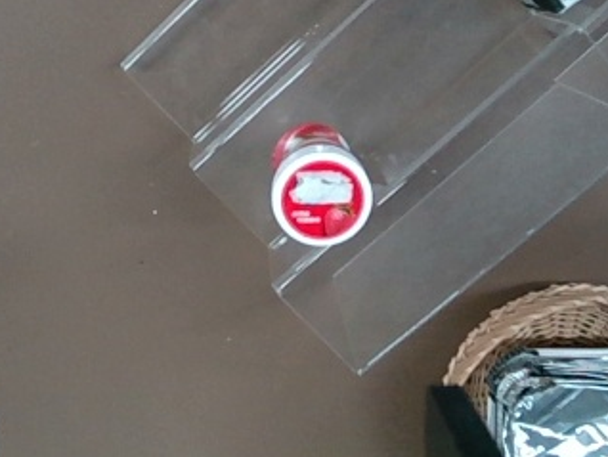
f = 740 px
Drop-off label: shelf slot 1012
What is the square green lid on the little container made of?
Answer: The lid on the little container is actually round, and it's red with a white rim rather than green.
Who's closer to the camera, the point at x=125, y=199 or the red-lidded canister located at x=322, y=188?
Answer: red-lidded canister located at x=322, y=188
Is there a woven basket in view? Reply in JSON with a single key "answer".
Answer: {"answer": "yes"}
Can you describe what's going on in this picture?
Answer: A small round container with a red and white top sits on a clear, stepped plastic stand, which rests on a plain brown surface. In the lower right corner, a woven basket holds shiny silver packets, with a dark object in front of it. Part of another dark item shows at the top right edge.
From where this photo was taken, how far away is the foil basket located at x=593, y=389? Answer in cm. Just the number.
Answer: 56.1
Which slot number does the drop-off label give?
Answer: The label gives shelf slot 1012.
What's the length of the vector from the red-lidded canister located at x=322, y=188 to the foil basket located at x=593, y=389? Answer in cm. Just the number.
Answer: 29.1
